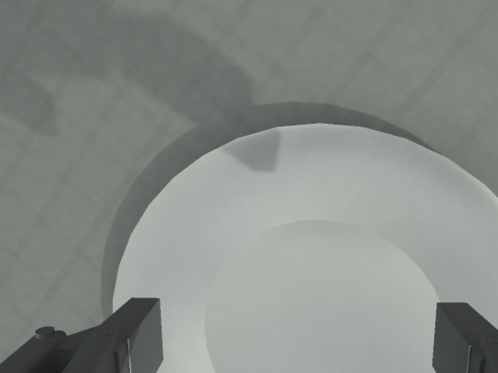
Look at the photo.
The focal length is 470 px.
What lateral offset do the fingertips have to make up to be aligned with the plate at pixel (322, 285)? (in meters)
Right: 0.015 meters
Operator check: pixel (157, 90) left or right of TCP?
Left
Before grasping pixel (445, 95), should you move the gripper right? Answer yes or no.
Yes
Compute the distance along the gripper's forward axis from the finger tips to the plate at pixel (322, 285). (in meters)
About 0.114 meters
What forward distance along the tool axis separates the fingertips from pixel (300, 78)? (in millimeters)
About 123 millimeters
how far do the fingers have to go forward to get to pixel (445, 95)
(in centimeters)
About 11.0 centimeters
